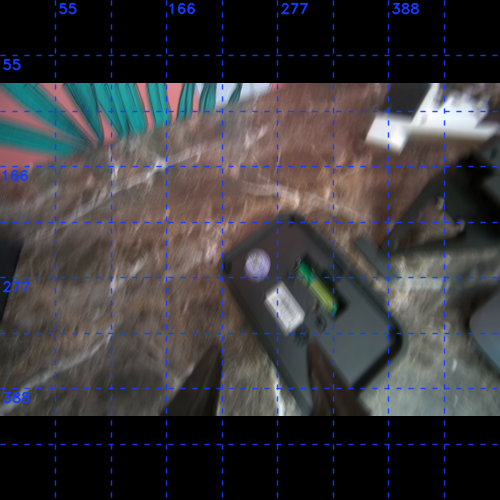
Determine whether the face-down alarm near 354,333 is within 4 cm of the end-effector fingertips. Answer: nope
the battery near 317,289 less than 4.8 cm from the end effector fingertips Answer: nope
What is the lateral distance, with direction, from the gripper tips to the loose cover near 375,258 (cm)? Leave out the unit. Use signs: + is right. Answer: 12.4
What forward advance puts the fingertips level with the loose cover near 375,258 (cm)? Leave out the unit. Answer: 11.3
